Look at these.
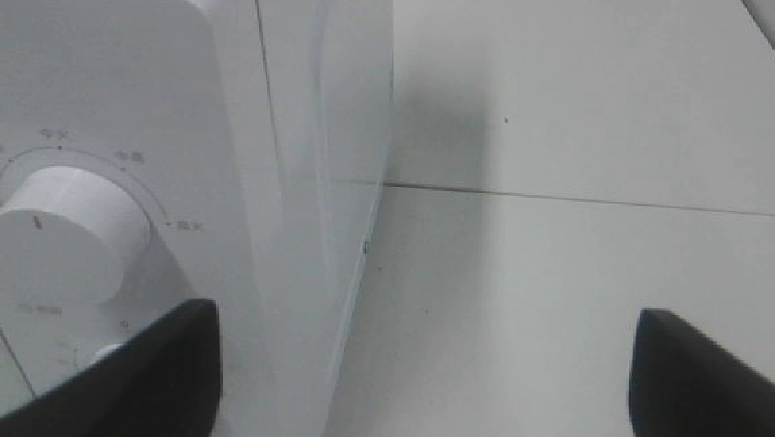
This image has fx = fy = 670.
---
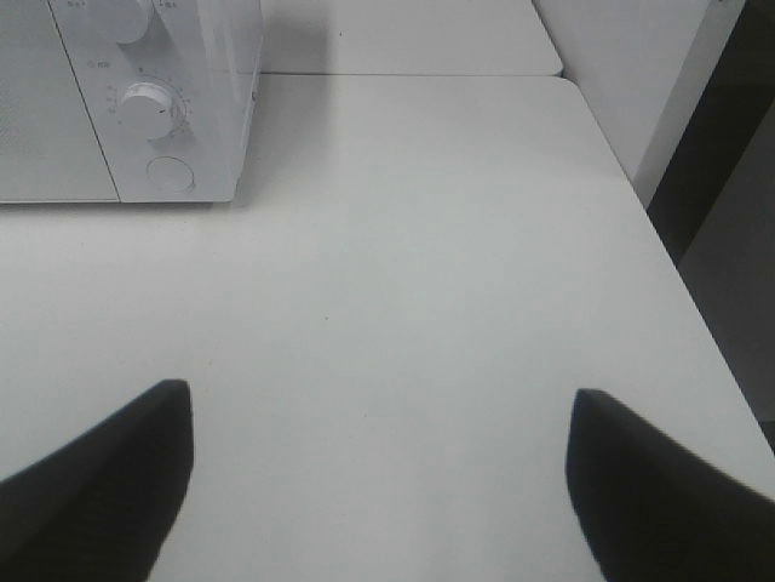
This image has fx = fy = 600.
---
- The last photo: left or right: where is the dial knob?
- Left
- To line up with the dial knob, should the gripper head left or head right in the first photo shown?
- Left
